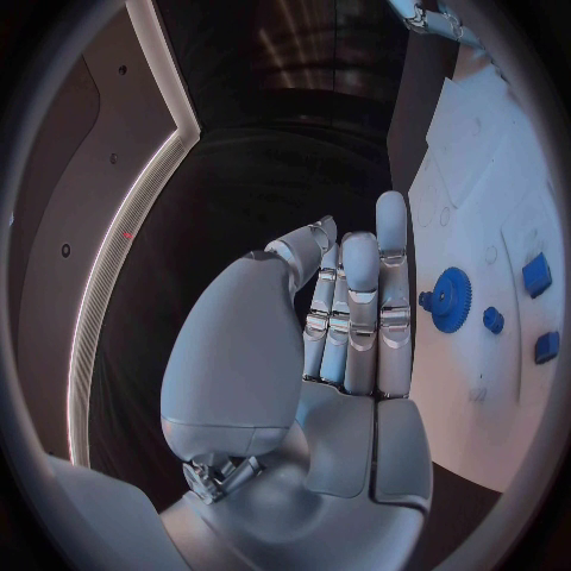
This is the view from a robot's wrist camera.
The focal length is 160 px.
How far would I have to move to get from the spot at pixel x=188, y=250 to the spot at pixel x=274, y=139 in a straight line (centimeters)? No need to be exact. About 83cm apart.
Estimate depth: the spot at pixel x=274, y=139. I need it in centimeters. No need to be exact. Around 98cm.
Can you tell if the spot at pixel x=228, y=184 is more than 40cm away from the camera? Yep
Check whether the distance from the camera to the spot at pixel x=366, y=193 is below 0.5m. Nope
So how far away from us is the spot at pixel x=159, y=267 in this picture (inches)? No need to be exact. About 31in.
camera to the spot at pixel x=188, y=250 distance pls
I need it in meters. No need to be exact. About 0.79m from the camera.
